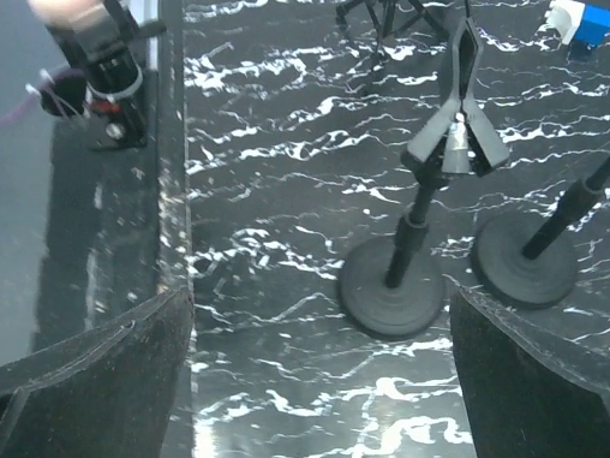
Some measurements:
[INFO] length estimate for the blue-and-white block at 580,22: 8.5 cm.
